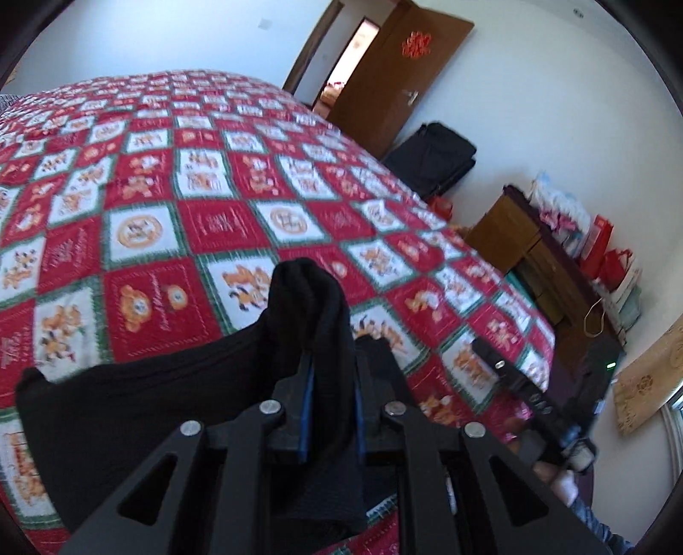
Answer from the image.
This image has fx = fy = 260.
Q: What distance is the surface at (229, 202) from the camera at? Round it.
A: 31 cm.
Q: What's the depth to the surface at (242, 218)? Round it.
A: 30 cm.
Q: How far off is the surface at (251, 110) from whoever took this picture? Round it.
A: 61 cm.
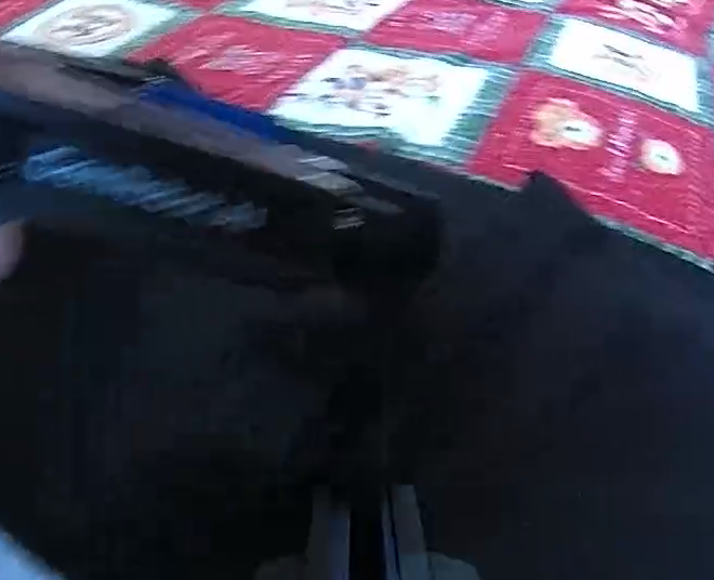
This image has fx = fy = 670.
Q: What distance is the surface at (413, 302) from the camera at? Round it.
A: 17 cm.
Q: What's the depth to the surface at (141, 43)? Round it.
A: 29 cm.
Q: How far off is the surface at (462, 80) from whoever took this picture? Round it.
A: 27 cm.
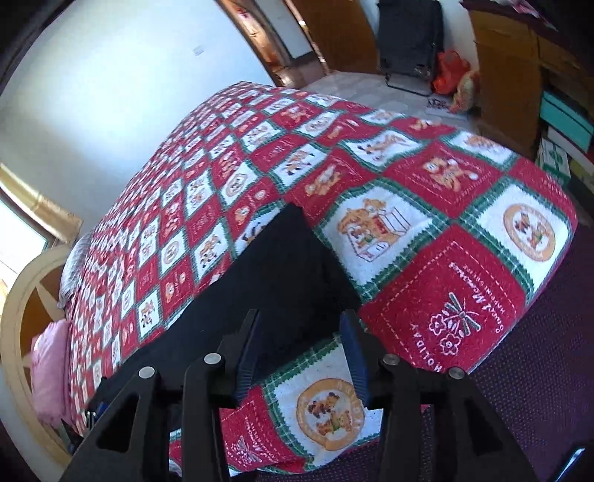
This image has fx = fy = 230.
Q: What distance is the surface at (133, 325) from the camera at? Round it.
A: 36 cm.
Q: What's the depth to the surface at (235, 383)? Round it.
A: 7 cm.
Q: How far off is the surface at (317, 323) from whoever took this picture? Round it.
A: 15 cm.
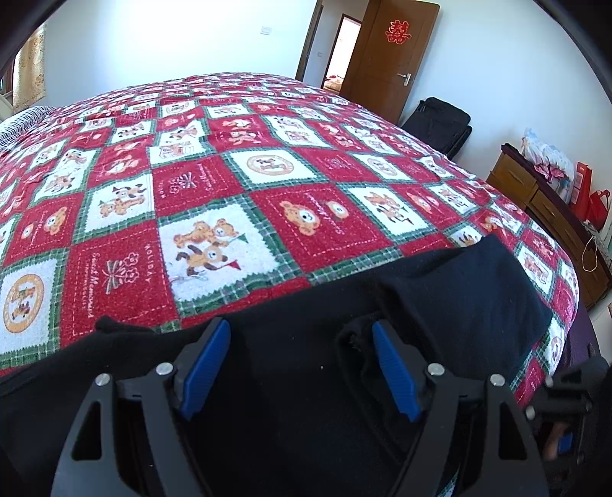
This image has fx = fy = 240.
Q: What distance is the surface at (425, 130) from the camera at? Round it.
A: 163 cm.
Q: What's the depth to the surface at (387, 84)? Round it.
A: 180 cm.
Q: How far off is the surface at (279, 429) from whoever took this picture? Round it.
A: 9 cm.
